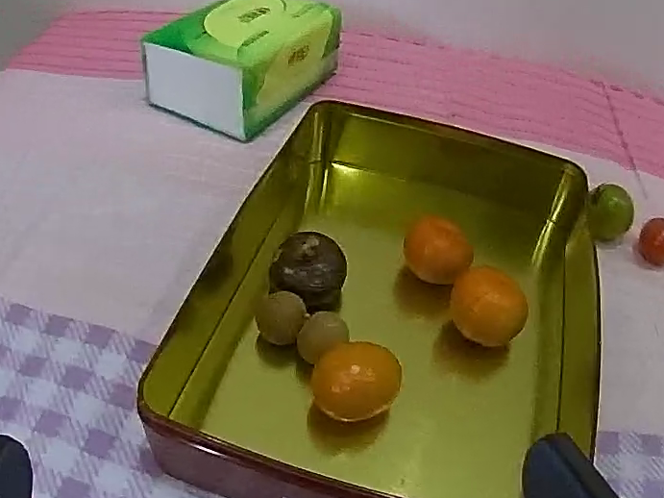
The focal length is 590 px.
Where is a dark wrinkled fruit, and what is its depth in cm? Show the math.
Position in the image: (311, 262)
Edges: (275, 254), (343, 284)
Size in the image = √((343 − 275)² + (284 − 254)²) = 74 px
Physical size ≈ 3.7 cm
Depth = focal length × physical size / size in the image = 590 × 3.7 / 74 = 29.5 cm
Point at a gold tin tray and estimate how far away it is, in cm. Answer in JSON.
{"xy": [424, 480], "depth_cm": 23.8}
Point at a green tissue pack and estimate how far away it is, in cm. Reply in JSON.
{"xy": [232, 63], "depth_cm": 37.0}
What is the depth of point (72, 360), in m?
0.277
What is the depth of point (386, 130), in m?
0.354
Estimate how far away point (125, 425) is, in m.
0.254
